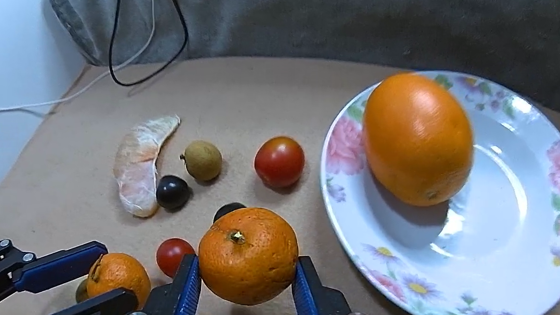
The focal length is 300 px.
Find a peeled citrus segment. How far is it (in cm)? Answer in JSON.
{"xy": [138, 149], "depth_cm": 23.2}
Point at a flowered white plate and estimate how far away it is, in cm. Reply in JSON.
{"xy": [486, 261], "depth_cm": 11.6}
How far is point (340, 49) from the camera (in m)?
0.247
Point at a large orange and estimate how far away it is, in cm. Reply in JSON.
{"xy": [419, 141], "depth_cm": 11.7}
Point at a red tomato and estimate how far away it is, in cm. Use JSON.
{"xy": [280, 160], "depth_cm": 17.8}
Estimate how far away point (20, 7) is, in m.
0.283
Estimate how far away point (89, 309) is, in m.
0.112
